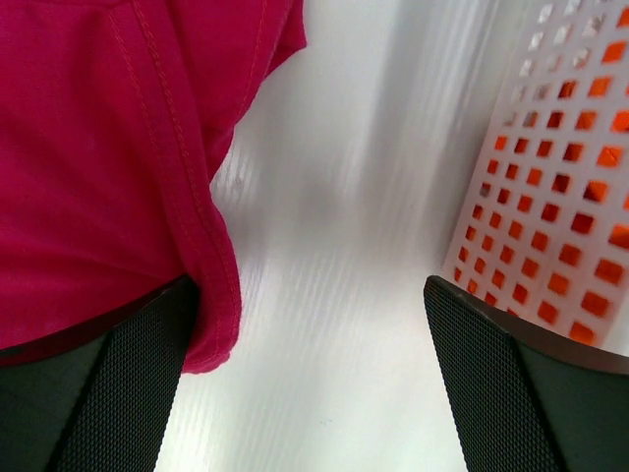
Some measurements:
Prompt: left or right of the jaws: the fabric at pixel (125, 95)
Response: Left.

